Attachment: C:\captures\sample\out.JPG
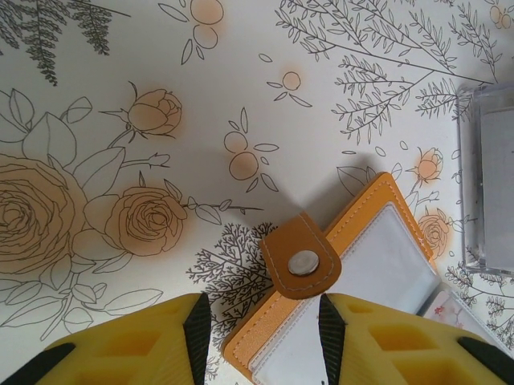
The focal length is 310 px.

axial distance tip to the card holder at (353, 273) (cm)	3.8
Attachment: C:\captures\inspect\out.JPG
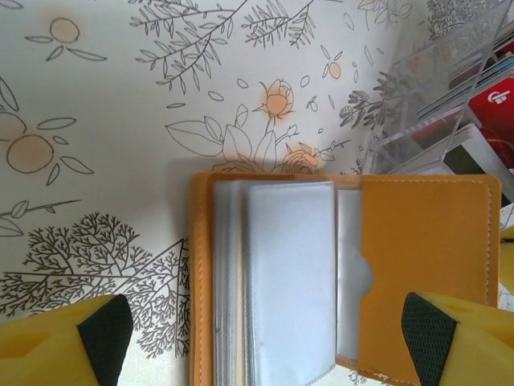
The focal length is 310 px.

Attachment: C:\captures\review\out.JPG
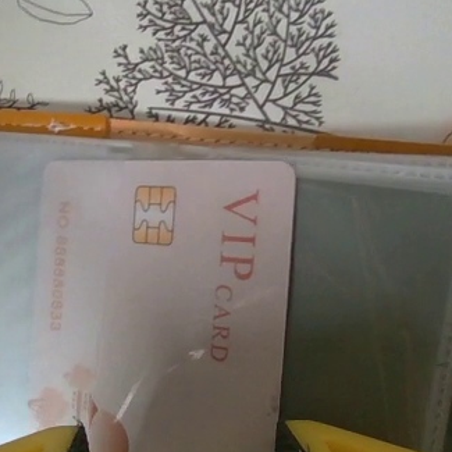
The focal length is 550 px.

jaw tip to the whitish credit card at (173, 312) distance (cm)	2.5
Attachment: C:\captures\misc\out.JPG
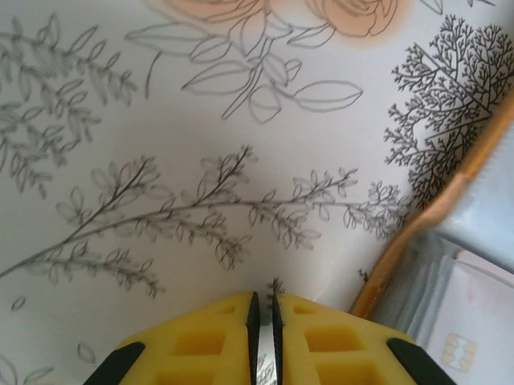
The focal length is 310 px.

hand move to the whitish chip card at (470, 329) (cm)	right: 6.7, down: 1.3, forward: 0.3
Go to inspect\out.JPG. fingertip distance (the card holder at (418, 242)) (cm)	9.3
